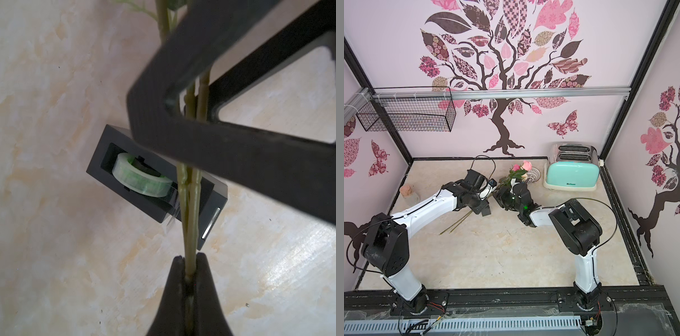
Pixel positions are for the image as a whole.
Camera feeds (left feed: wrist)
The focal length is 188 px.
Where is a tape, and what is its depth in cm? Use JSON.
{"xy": [139, 179], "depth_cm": 13.5}
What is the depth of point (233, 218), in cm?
18.9
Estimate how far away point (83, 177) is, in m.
0.223
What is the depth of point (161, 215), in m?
0.146
